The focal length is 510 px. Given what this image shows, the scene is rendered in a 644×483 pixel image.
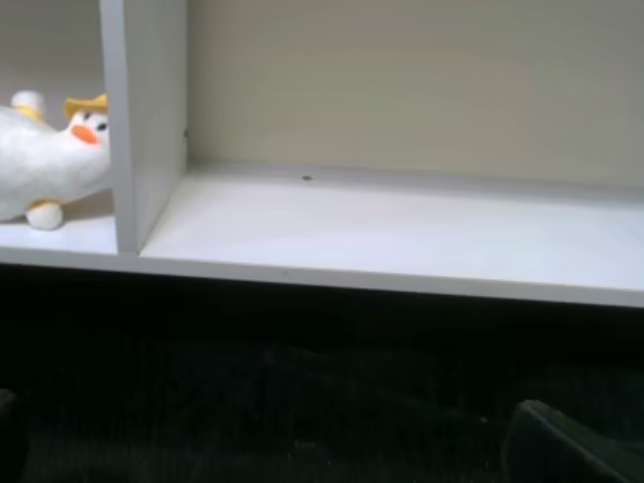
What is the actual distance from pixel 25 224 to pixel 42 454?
14.6 centimetres

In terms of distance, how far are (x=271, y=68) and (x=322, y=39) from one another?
5.0cm

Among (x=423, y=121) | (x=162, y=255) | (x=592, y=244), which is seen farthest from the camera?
(x=423, y=121)

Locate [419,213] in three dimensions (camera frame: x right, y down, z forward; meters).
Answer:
(0.075, -0.022, 0.409)

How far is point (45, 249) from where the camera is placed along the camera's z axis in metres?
0.297

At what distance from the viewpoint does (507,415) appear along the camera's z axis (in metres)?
0.347

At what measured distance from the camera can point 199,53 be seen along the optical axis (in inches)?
16.94

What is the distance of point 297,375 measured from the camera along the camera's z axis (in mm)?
357

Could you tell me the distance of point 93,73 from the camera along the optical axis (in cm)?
41.2

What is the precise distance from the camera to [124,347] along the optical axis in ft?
1.191

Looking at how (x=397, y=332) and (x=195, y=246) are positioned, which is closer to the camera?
(x=195, y=246)

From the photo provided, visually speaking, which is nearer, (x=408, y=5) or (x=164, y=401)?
(x=164, y=401)

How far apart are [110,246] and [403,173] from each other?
28.8 centimetres

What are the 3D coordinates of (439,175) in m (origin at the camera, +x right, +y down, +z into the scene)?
(0.110, -0.063, 0.497)

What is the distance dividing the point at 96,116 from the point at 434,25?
0.287 metres

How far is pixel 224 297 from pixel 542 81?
335 mm

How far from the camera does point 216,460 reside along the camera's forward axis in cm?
28.6

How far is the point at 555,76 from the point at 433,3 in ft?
0.416

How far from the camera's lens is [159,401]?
32.0 centimetres

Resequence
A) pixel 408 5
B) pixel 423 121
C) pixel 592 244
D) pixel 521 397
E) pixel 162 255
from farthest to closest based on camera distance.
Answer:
pixel 423 121
pixel 408 5
pixel 592 244
pixel 521 397
pixel 162 255

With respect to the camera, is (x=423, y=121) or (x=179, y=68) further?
(x=423, y=121)

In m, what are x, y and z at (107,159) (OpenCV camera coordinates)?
(-0.137, -0.052, 0.309)

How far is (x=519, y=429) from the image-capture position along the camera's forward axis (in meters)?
0.096
